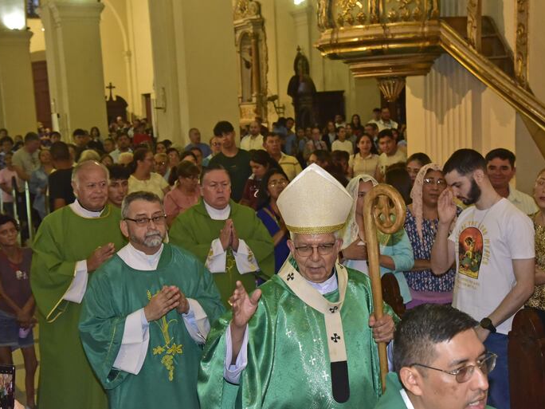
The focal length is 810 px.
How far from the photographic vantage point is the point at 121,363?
419 centimetres

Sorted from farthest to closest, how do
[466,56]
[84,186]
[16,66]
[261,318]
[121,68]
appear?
1. [121,68]
2. [16,66]
3. [466,56]
4. [84,186]
5. [261,318]

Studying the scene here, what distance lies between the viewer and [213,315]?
446cm

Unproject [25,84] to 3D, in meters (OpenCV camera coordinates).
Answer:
(-6.38, -3.09, 20.94)

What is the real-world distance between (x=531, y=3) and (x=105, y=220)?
15.2 ft

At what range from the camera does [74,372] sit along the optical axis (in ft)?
17.2

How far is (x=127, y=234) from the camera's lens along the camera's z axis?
4.37 metres

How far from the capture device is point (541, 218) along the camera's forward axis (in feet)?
15.7

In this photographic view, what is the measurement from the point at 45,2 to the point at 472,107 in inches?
505

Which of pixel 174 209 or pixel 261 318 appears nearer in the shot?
pixel 261 318

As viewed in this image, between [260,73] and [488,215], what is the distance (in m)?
20.1

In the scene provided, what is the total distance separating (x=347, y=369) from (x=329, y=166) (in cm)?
459

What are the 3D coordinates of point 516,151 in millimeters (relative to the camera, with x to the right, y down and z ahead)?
(2199, -473, 7279)

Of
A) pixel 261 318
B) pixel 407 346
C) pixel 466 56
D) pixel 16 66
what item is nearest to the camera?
pixel 407 346

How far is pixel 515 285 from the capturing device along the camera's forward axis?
4.23 m

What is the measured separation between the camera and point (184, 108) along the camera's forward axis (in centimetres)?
1257

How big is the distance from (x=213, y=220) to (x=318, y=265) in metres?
2.66

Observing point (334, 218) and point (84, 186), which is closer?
point (334, 218)

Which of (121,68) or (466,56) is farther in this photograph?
(121,68)

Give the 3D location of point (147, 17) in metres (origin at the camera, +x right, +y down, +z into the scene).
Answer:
(-4.52, -6.76, 29.36)

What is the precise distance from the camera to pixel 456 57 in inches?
273

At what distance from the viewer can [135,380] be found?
14.0 feet

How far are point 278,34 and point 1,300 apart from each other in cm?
1834
